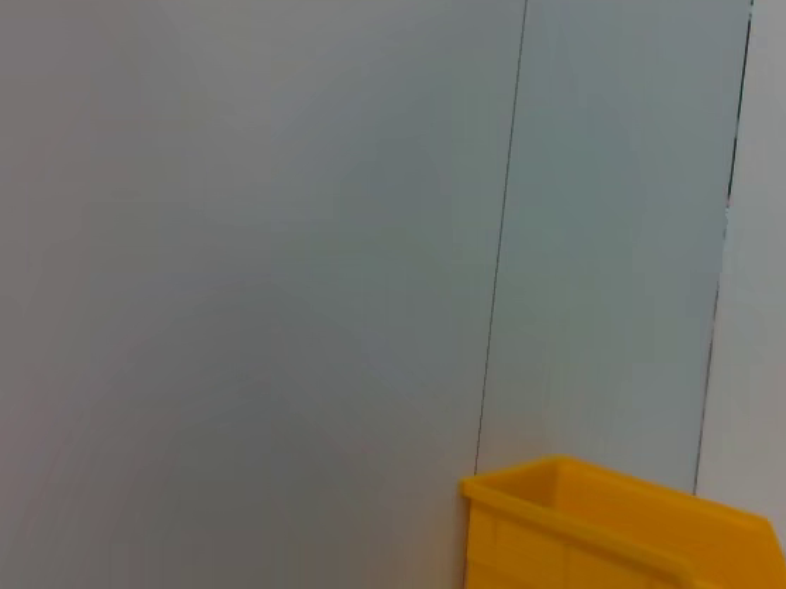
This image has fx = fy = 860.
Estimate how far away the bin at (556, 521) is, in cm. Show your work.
True size ~ 21.8 cm
Opposite edges: (469, 523), (768, 523)
Apparent size = 768 - 469 = 299 px
Depth = focal length * true size / apparent size = 860 * 21.8 / 299 = 62.7 cm
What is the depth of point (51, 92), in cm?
39.2
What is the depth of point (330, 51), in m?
0.512
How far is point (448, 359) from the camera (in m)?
0.623
